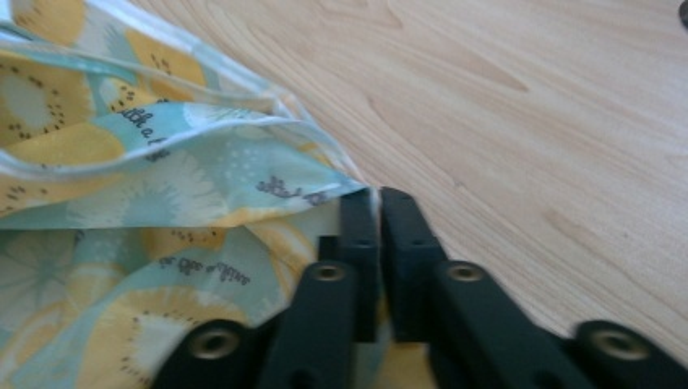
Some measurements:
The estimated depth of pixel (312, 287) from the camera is 2.6 inches.
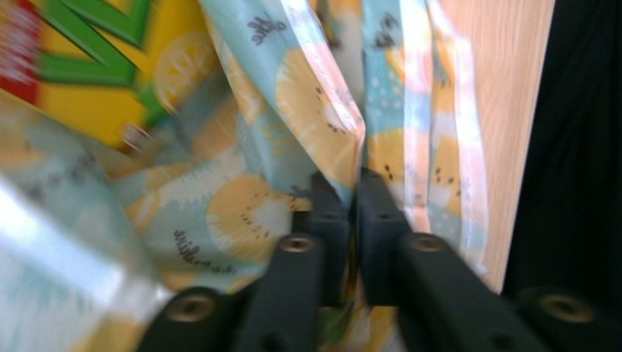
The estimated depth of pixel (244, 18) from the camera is 3.5 inches.
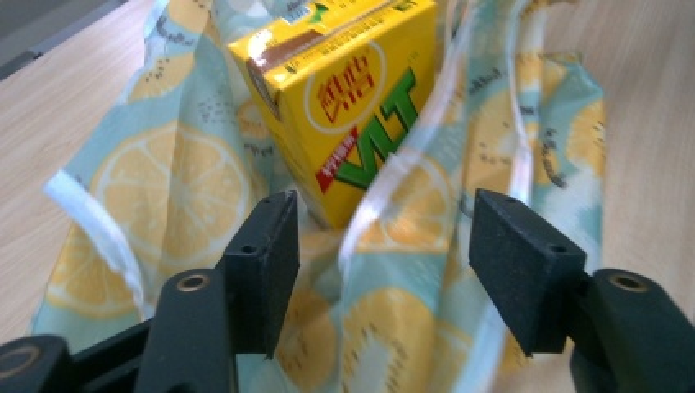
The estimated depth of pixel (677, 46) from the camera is 9.1 inches.
